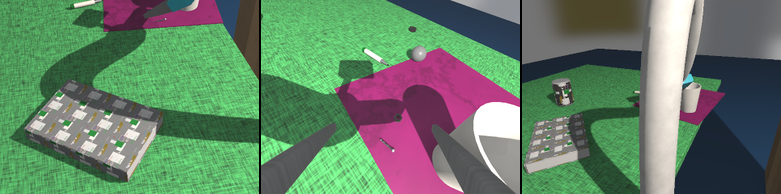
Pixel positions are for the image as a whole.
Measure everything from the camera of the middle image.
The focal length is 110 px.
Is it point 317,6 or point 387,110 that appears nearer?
point 387,110

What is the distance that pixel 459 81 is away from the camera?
274mm

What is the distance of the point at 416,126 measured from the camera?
0.625 feet

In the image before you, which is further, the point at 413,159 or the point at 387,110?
the point at 387,110

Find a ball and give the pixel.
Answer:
(419, 53)

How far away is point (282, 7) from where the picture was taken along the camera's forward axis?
41.0 centimetres

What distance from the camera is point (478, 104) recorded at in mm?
236

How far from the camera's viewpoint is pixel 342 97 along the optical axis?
0.207m

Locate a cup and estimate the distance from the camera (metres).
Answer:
(493, 142), 0.132 metres

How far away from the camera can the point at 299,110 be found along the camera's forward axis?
0.185 m

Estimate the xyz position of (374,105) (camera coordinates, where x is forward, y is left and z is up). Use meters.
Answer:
(0.205, 0.031, -0.016)

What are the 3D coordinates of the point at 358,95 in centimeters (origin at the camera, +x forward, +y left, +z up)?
(21.4, 6.5, 0.2)

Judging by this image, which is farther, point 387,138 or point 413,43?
point 413,43

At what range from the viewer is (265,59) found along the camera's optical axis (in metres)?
0.245

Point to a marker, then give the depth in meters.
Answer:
(374,56), 0.277 meters

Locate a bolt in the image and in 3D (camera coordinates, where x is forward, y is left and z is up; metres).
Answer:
[387, 145], at (0.163, 0.004, -0.074)

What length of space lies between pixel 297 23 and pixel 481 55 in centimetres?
62.0

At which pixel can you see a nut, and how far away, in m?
(398,115), 0.194 m

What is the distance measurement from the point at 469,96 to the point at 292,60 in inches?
16.47

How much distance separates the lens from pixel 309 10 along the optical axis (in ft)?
1.374

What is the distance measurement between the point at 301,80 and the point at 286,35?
19.8cm

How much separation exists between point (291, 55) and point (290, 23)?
184 mm

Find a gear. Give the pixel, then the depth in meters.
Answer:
[412, 29], 0.404 meters
